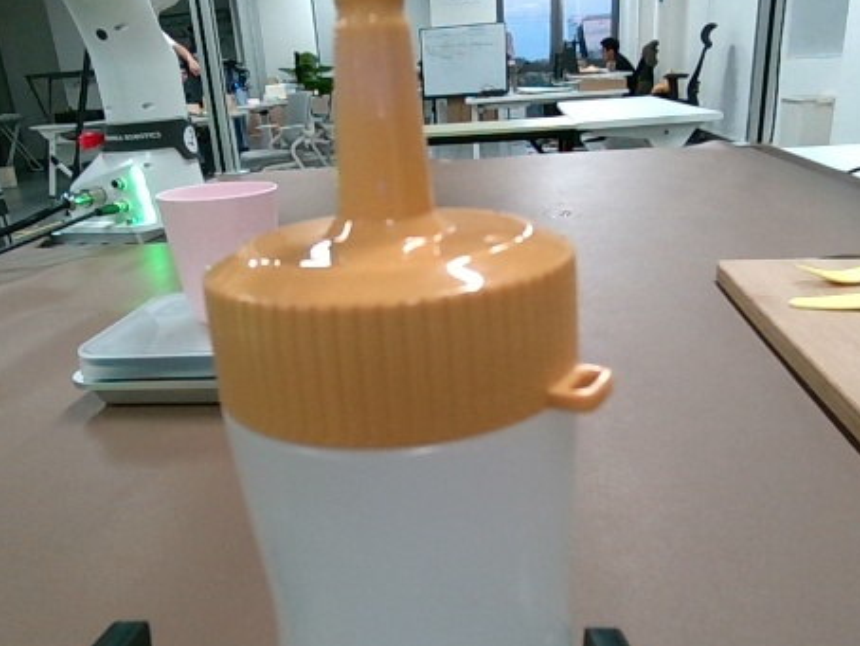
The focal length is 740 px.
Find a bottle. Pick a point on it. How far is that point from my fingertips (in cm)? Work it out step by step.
Where the fingertips would meet: at (373, 641), depth ≈ 16.4 cm
Bottle: at (406, 385), depth ≈ 9.3 cm
Ahead = object depth - fingertip depth = 9.3 - 16.4 = -7.1 cm
Right of the fingertips ≈ 0.9 cm
Down from the fingertips ≈ -5.8 cm
Distance = sqrt(ahead^2 + right^2 + down^2) = sqrt((-7.1)^2 + 0.9^2 + (-5.8)^2) = 9.2 cm
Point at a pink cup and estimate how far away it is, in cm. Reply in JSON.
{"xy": [213, 218], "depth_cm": 43.6}
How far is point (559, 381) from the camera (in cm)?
10.4
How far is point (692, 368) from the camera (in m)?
0.46
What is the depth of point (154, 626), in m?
0.27
